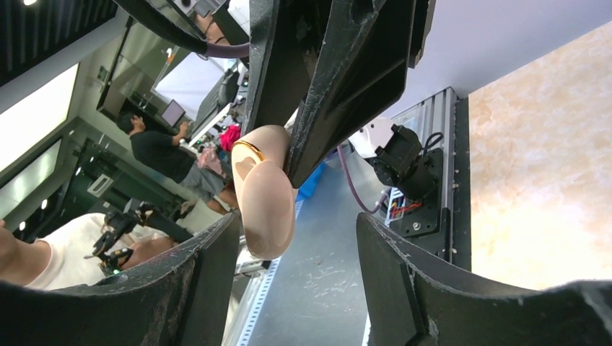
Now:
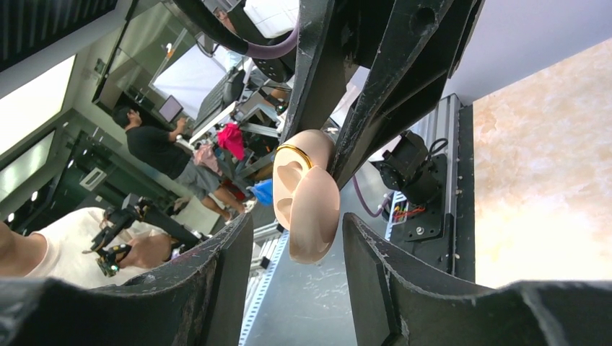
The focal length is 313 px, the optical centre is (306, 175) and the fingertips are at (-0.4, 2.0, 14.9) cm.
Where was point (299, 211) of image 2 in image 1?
[248, 205]
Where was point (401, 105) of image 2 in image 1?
[359, 96]
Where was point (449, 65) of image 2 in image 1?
[405, 54]
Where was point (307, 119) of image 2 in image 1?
[266, 114]
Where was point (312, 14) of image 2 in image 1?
[261, 8]
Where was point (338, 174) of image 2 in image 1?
[295, 168]
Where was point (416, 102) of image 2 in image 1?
[377, 93]
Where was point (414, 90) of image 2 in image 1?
[371, 80]
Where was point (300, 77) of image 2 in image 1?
[254, 73]
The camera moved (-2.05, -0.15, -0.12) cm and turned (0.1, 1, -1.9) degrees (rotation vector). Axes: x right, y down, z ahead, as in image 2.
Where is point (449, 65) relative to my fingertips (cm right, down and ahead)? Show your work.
Same point in image 1: (405, 54)
Lens distortion: small
Corrected for the turn = (405, 54) rotated by (-0.1, -1, 1.9) degrees = (403, 59)
Disparity in x = 403 − 449 = -46 px
Pixels from centre = 403 − 306 = 97 px
Depth = (focal length × move right − pixels from centre × move ahead) / disparity = (313 × (-2.05) − 97 × (-0.12)) / (-46) = (-641.65 − (-11.64)) / (-46) = -630.01 / (-46) = 13.7 cm
Right of the camera = (x − centre x) × depth / focal length = (449 − 306) × 13.7 / 313 = 6.3 cm
Down from the camera = (y − centre y) × depth / focal length = (65 − 175) × 13.7 / 313 = -4.8 cm
Offset = (right, down, depth) − fingertips = (6.3, -4.8, 13.7) − (-0.4, 2.0, 14.9) = (6.7, -6.8, -1.2) cm
Would the fingertips close on that exact spot? no
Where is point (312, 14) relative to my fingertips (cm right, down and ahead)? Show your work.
Same point in image 1: (261, 8)
Lens distortion: small
Corrected for the turn = (261, 8) rotated by (-0.1, -1, 1.9) degrees = (261, 7)
Disparity in x = 261 − 312 = -51 px
Pixels from centre = 261 − 306 = -45 px
Depth = (focal length × move right − pixels from centre × move ahead) / disparity = (313 × (-2.05) − (-45) × (-0.12)) / (-51) = (-641.65 − 5.4) / (-51) = -647.05 / (-51) = 12.7 cm
Right of the camera = (x − centre x) × depth / focal length = (312 − 306) × 12.7 / 313 = 0.2 cm
Down from the camera = (y − centre y) × depth / focal length = (14 − 175) × 12.7 / 313 = -6.5 cm
Offset = (right, down, depth) − fingertips = (0.2, -6.5, 12.7) − (-0.4, 2.0, 14.9) = (0.6, -8.5, -2.2) cm
Would the fingertips close on that exact spot? no
